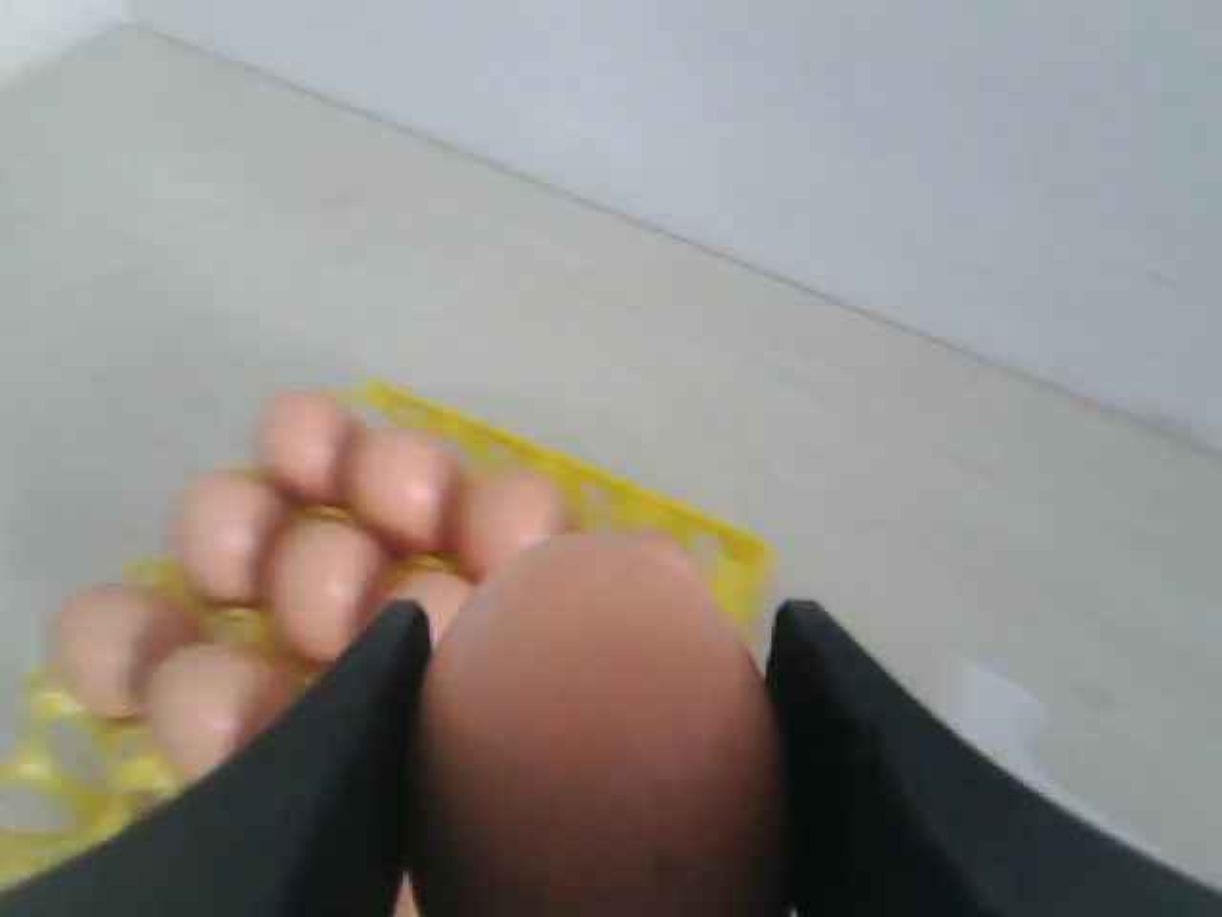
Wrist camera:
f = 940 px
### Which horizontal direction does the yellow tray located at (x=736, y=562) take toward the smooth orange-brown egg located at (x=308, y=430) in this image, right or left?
left

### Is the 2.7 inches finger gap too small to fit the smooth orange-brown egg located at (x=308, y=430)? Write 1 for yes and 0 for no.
0

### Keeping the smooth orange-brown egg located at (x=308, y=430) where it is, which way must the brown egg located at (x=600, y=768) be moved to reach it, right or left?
left

